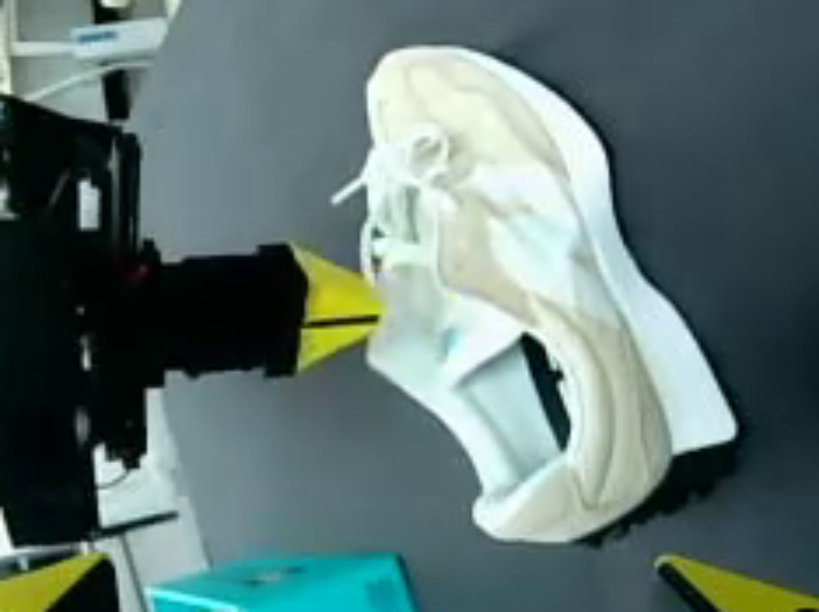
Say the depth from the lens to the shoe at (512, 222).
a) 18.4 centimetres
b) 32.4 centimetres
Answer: b)
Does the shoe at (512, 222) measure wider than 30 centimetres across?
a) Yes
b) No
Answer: b)
